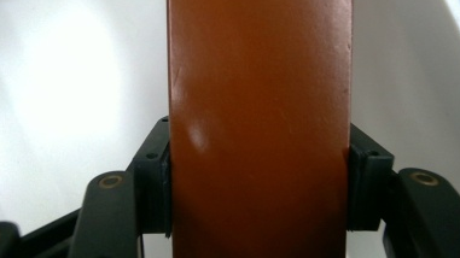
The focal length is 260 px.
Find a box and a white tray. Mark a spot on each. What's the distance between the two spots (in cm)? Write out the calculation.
Box: pixel (260, 107), depth ≈ 6.9 cm
White tray: pixel (50, 77), depth ≈ 13.2 cm
Gap across the image ≈ 9.9 cm
Depth gap = 13.2 - 6.9 = 6.3 cm
Straight-line distance = √(gap across the image² + depth gap²) = √(9.9² + 6.3²) = 11.7 cm
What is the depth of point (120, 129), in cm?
13.5
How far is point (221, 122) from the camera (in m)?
0.070
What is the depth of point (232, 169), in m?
0.071
